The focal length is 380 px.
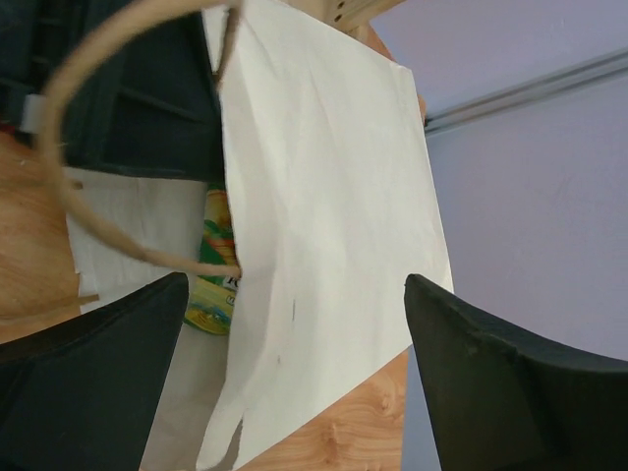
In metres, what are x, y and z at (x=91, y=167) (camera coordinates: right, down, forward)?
(-0.060, -0.018, 0.102)

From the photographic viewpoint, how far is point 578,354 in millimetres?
75

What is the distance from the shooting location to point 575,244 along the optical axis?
53.2 centimetres

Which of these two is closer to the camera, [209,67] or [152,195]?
[209,67]

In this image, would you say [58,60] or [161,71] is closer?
[58,60]

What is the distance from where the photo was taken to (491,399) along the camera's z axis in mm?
79

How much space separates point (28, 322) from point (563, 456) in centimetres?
25.8

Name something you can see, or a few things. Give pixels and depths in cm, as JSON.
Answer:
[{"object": "yellow-green snack packet", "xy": [218, 286], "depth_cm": 28.3}]

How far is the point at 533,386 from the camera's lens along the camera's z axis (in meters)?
0.07

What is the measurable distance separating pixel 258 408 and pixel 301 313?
0.180 ft

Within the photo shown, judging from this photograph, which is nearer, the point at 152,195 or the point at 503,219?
the point at 152,195

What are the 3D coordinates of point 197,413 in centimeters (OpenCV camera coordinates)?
(-8.9, 13.6, 29.0)

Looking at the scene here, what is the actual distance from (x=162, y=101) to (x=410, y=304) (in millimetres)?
112

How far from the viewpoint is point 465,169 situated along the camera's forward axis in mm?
693

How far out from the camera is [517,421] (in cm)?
7.0

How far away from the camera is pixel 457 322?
9.8cm

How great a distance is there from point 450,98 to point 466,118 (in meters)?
0.05

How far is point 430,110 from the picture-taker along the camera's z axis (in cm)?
75.3
